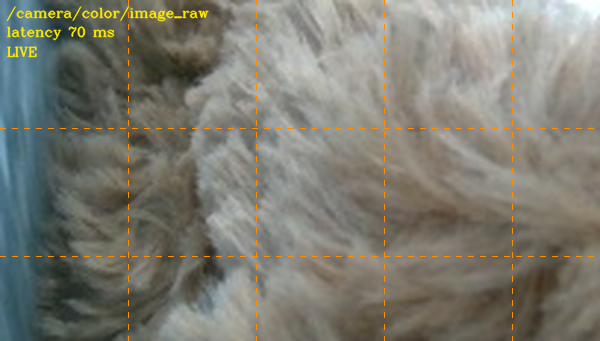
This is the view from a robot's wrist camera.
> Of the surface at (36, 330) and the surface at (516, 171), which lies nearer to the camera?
surface at (516, 171)
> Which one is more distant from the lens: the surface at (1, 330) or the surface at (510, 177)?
surface at (1, 330)
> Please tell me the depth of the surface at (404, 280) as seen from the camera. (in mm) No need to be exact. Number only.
67
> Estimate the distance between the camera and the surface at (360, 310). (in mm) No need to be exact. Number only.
68
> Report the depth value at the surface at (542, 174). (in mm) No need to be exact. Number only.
65
